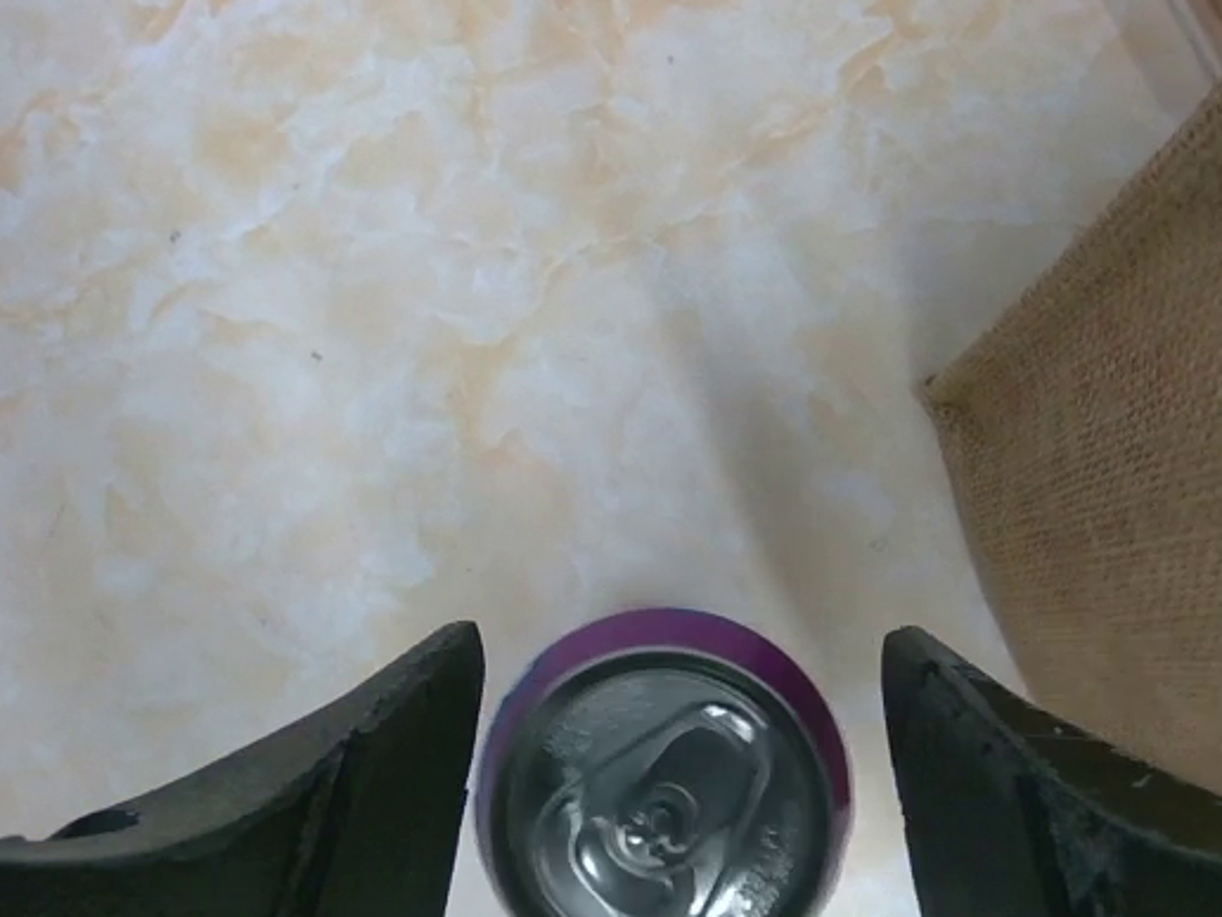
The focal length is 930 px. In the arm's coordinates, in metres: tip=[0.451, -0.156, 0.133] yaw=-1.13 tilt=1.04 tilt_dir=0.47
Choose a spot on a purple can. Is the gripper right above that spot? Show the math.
Purple can: at (661, 785)
Where the gripper would land: (683, 651)
Error right in the picture ≈ -0.003 m
Error up in the picture ≈ -0.021 m
Picture right, in the arm's axes = (cos(yaw), sin(yaw)) = (cos(-1.13), sin(-1.13)) = (0.427, -0.904)
Picture up, in the arm's axes = (-sin(yaw), cos(yaw)) = (0.904, 0.427)
Move = error right × picture right + error up × picture up = -0.003 × (0.427, -0.904) + (-0.021) × (0.904, 0.427) = (-0.020, -0.006) m
Goal = tip + move = (0.451, -0.156) + (-0.020, -0.006) = (0.431, -0.162) m
Distance to move = √((-0.020)² + (-0.006)²) = 0.021 m
Lined up (within 0.02 m)? 0.021 ≥ 0.02, so no
